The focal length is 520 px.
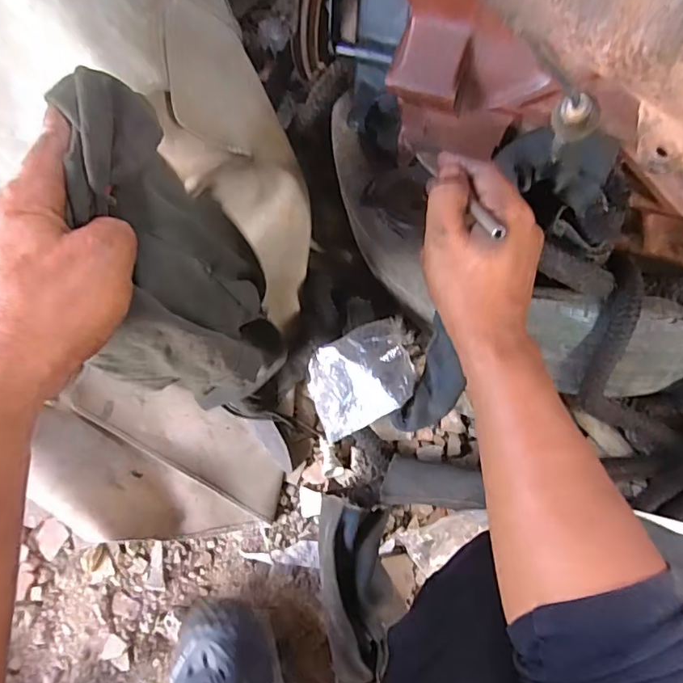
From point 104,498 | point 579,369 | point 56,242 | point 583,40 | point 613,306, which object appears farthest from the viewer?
point 104,498

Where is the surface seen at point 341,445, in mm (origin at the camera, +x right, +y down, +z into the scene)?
(1, 134, 654)

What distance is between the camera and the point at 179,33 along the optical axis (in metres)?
0.534

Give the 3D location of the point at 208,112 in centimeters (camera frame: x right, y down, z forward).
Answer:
(-13.1, -22.6, 54.0)

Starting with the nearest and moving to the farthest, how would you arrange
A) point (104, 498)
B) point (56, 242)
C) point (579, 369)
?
point (56, 242) < point (579, 369) < point (104, 498)

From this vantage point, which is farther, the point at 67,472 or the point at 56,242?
the point at 67,472

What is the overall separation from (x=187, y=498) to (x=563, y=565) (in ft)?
1.640

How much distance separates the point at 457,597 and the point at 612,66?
326 mm

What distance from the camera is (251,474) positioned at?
25.75 inches

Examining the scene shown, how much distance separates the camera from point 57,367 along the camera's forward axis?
0.226 meters

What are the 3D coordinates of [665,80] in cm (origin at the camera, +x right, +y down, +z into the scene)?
(15.8, -12.7, 25.7)

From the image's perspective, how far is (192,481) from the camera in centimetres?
65.5

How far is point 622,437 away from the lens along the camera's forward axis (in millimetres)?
619

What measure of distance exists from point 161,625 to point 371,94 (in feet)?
2.198

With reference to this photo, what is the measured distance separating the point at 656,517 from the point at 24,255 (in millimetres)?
677

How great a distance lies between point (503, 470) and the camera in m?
0.298

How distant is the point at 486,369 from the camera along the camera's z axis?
306 mm

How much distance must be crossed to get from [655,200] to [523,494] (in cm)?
34.0

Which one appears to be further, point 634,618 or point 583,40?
point 583,40

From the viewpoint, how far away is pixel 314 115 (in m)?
0.614

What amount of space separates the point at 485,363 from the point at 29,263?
235 mm

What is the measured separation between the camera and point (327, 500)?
0.603 metres
